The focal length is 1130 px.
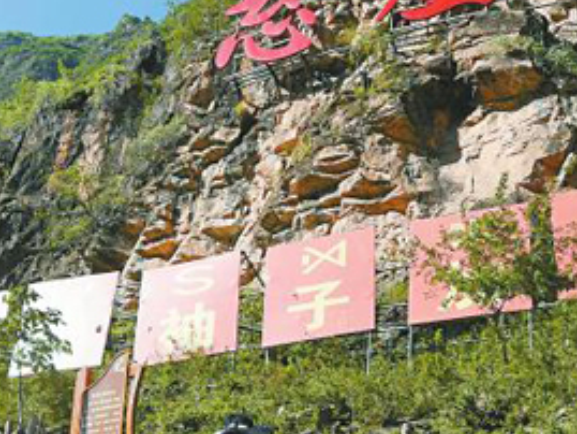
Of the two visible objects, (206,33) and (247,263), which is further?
(206,33)

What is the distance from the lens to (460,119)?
1729 centimetres

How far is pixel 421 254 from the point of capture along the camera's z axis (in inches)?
544

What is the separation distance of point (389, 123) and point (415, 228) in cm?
385

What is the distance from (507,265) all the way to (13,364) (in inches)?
250

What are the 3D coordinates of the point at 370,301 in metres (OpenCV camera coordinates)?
(0.92, 0.97, 13.31)

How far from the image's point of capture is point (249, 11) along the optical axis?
20.2 m

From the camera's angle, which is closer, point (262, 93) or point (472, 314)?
point (472, 314)

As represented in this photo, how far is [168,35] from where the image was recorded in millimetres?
24126

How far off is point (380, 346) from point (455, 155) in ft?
12.8

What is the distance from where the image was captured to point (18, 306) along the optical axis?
14785mm

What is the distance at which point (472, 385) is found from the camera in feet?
36.1

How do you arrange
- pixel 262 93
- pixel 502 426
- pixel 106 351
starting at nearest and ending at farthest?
pixel 502 426, pixel 106 351, pixel 262 93

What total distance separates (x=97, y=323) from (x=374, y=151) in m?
4.90

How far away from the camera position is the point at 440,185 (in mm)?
16400

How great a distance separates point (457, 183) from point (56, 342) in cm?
602

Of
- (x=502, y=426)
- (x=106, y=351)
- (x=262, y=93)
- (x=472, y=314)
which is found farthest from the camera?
(x=262, y=93)

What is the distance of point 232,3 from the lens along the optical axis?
22.9 metres

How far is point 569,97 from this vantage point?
16.5 m

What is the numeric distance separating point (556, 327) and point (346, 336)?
3.07 m

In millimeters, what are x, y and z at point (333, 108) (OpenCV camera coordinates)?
(705, -1728, 18211)

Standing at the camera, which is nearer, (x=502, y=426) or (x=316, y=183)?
(x=502, y=426)

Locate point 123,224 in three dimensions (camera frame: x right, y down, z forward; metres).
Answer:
(-2.77, 0.13, 18.87)
